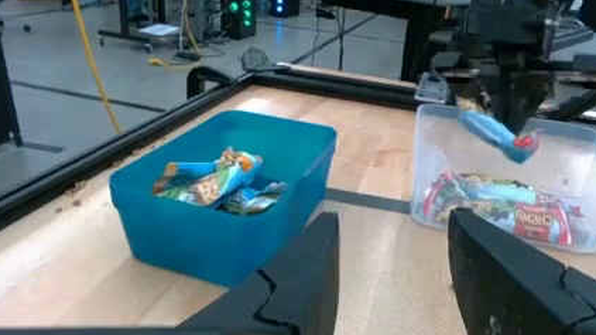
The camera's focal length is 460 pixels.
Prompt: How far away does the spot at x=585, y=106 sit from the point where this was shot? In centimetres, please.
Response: 65.1 cm

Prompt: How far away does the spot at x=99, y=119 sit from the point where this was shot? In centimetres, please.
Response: 274.5 cm

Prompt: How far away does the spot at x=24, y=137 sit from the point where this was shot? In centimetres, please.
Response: 248.0 cm

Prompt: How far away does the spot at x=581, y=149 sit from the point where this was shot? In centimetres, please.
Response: 44.9 cm

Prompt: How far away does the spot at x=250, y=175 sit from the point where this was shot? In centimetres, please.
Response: 42.0 cm

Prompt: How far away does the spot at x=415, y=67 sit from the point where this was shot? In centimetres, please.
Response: 113.3 cm

